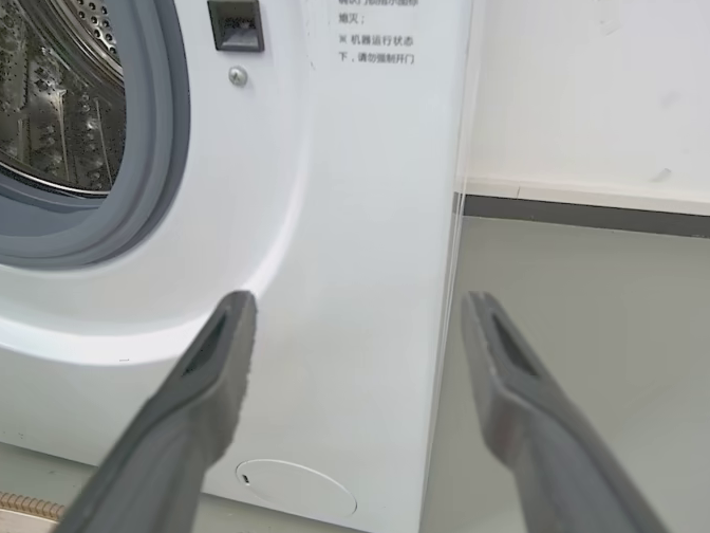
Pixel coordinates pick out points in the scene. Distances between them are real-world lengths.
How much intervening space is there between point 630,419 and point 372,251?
19.96 inches

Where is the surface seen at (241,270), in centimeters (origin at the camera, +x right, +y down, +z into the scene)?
(-7.1, 0.2, 32.1)

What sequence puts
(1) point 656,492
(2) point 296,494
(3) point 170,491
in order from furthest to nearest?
1. (1) point 656,492
2. (2) point 296,494
3. (3) point 170,491

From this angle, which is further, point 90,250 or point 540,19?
point 540,19

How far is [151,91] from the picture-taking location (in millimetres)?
258

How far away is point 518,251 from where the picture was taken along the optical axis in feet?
2.82

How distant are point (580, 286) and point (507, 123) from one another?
277 millimetres

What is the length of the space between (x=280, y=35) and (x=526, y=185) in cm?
72.6

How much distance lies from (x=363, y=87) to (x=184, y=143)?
114 millimetres

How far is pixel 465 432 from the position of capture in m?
0.61

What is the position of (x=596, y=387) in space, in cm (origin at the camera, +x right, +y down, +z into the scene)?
(30.2, 15.1, 65.1)

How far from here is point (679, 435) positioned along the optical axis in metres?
0.60

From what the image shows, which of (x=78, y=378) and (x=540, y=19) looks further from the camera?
(x=540, y=19)

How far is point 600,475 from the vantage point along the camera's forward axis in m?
0.07

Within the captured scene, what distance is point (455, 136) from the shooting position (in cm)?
22.0

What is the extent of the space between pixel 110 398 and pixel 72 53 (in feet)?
1.61

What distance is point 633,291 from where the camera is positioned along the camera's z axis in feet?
2.55

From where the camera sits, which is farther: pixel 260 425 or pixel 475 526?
pixel 475 526

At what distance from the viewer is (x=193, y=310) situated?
0.36 metres

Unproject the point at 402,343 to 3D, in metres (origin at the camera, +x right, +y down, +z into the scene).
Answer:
(0.027, 0.045, 0.307)

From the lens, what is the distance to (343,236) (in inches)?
10.40

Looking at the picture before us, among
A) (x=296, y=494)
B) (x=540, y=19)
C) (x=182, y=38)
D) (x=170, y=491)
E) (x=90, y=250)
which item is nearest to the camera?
(x=170, y=491)

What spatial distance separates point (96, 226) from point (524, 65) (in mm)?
657
